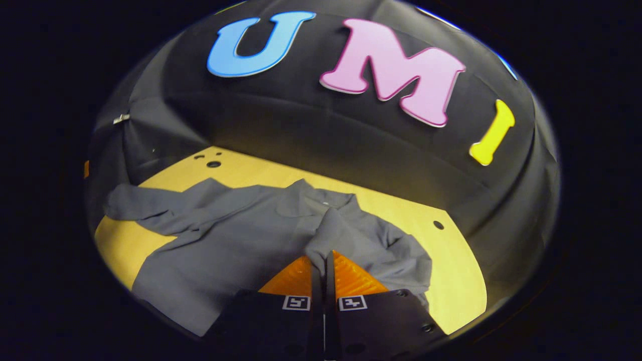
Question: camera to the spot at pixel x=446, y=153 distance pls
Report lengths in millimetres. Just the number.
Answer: 395

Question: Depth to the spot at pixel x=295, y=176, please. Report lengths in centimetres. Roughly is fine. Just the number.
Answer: 52

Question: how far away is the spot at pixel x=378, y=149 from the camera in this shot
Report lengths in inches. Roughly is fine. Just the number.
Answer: 17

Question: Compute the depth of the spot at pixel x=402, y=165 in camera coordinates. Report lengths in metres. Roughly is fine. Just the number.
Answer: 0.47

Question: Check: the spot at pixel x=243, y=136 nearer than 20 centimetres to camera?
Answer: no

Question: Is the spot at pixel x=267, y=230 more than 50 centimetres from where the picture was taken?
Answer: no

